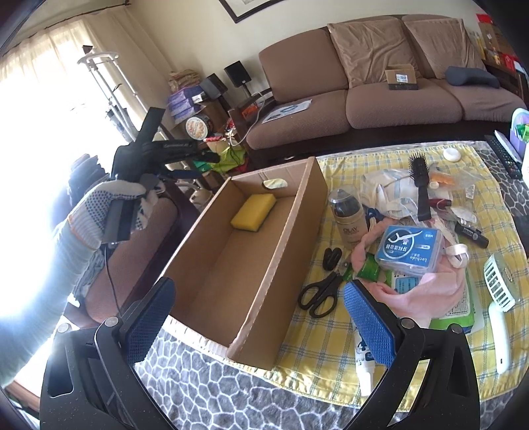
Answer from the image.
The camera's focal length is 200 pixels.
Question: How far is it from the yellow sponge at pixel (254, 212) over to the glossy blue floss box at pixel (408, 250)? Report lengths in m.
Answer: 0.327 metres.

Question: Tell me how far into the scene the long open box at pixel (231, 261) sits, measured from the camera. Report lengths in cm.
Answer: 41.3 centimetres.

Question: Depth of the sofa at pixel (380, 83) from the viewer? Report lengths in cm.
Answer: 85.8 centimetres.

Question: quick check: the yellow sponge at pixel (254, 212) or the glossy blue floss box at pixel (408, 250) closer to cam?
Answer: The glossy blue floss box.

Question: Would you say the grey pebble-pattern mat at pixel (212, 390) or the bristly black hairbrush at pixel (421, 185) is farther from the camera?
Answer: The bristly black hairbrush.

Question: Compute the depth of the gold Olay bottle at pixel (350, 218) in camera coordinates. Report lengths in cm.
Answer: 26.9 centimetres.

